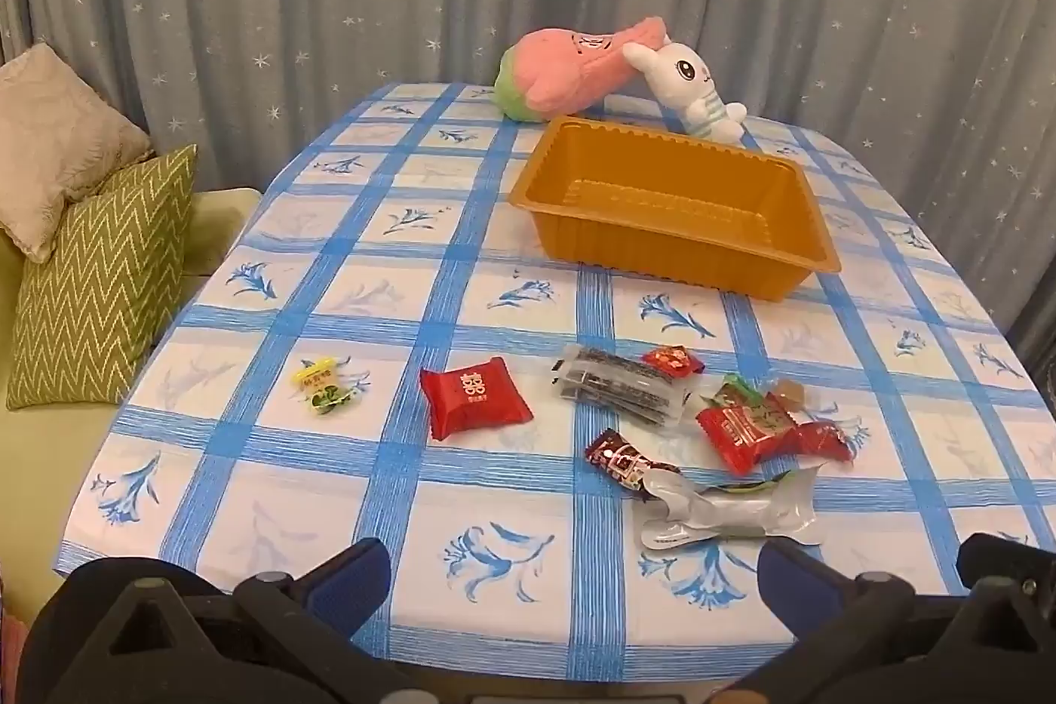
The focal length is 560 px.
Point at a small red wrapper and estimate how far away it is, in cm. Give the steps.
Location: (470, 397)
Edge pixels: (469, 366), (482, 427)
Size in pixels = sqrt((482 - 469)^2 + (427 - 366)^2) = 62 px
Physical size ≈ 3.7 cm
Distance from the camera = focal length * physical size / size in pixels = 560 * 3.7 / 62 = 33.4 cm
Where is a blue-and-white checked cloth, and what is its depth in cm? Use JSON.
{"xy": [386, 254], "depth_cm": 45.7}
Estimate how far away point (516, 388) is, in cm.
35.4
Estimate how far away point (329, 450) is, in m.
0.315
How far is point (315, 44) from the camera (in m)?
0.786
